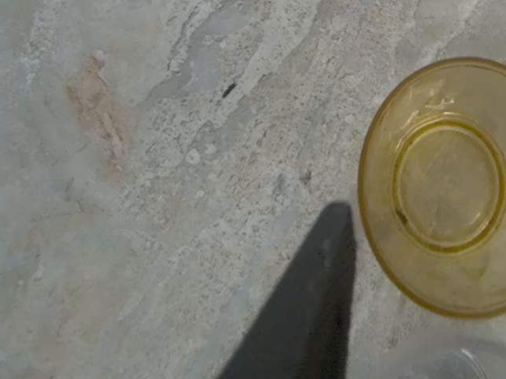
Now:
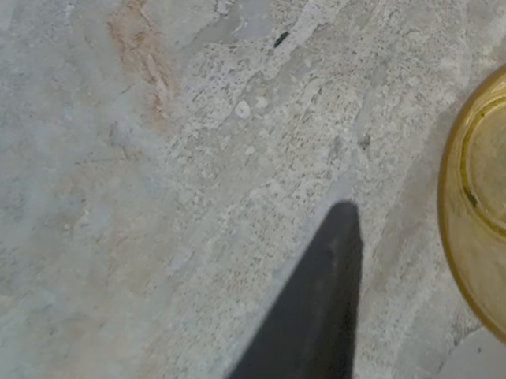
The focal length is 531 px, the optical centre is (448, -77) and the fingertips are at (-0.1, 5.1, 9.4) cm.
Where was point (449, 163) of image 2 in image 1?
[382, 189]
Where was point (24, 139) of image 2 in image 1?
out of view
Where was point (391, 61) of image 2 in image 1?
[329, 103]
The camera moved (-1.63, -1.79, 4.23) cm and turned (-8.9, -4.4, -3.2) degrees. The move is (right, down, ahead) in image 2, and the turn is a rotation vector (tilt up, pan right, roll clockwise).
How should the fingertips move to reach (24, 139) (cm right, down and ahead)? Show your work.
In image 1: out of view, so can't triangulate
Estimated depth ≈ 21.2 cm
Right of the camera ≈ -16.9 cm
Down from the camera ≈ 8.0 cm
From the fingertips = (right, down, depth) - fingertips = (-16.9, 8.0, 21.2) - (-0.1, 5.1, 9.4) = (-16.8, 2.9, 11.8) cm
Would closing now pinch that exact spot? no
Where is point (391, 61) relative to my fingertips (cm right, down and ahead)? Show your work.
In image 1: (329, 103)
Lens distortion: small, but non-square pixels can throw off triangulation
Estimated depth ≈ 22.6 cm
Right of the camera ≈ -2.4 cm
Down from the camera ≈ 5.5 cm
From the fingertips = (right, down, depth) - fingertips = (-2.4, 5.5, 22.6) - (-0.1, 5.1, 9.4) = (-2.3, 0.4, 13.2) cm
Would closing now pinch that exact spot? no
